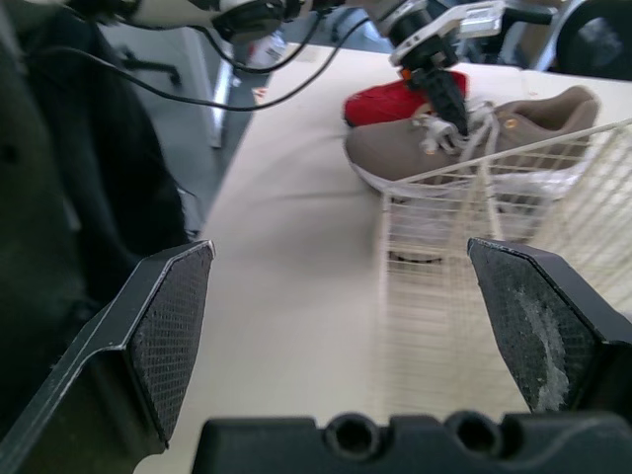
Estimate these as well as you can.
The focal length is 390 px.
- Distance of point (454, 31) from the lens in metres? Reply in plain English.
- Along the camera's viewing axis, point (454, 31) is 0.343 metres out.
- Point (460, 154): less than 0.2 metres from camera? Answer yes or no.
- No
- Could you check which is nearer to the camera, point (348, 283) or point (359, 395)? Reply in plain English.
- Of the two, point (348, 283) and point (359, 395), the one nearest the camera is point (359, 395).
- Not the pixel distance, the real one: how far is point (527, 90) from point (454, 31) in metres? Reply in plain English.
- Point (527, 90) and point (454, 31) sit about 0.321 metres from each other.
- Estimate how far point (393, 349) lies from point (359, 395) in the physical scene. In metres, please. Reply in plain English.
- The Euclidean distance from point (359, 395) to point (393, 349) measures 0.050 metres.
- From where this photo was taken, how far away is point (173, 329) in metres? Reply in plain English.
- The distance between the lens and point (173, 329) is 0.075 metres.
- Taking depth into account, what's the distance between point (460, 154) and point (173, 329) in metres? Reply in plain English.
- The direct distance between point (460, 154) and point (173, 329) works out to 0.331 metres.
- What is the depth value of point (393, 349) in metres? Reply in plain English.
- Point (393, 349) lies at roughly 0.331 metres from the camera.
